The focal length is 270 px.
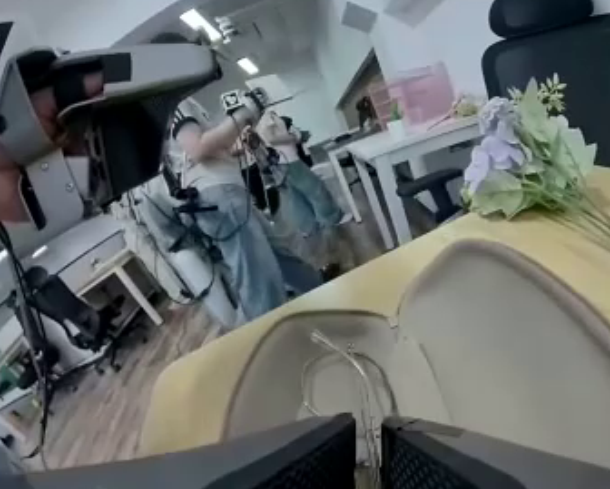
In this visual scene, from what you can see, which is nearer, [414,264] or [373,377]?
[373,377]

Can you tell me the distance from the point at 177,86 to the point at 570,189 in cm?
32.1

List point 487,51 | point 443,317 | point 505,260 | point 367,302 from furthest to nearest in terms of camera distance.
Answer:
point 487,51
point 367,302
point 443,317
point 505,260

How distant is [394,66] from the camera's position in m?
1.535

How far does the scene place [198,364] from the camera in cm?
24.3

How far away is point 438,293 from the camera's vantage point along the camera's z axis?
0.136m

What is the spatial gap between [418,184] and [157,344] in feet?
8.085

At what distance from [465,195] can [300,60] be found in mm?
5877

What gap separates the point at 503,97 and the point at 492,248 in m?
0.944

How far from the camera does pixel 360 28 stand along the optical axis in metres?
1.681

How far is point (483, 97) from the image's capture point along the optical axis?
852 mm

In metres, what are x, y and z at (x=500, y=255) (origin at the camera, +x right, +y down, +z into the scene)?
(0.087, 0.003, 0.104)

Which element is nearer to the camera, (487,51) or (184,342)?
(487,51)

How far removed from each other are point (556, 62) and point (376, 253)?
1.588 meters

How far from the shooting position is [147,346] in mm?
2342

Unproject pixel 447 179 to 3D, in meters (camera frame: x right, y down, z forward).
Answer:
(0.444, -0.222, 0.794)

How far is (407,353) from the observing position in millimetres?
136

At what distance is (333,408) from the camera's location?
5.20 inches

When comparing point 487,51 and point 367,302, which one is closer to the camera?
point 367,302

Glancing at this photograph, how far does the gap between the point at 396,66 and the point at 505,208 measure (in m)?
1.724

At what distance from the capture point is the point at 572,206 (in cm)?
16.4

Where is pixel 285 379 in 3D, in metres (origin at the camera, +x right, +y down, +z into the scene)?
(-0.013, 0.072, 0.139)

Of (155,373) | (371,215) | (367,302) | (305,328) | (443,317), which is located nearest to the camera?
(443,317)
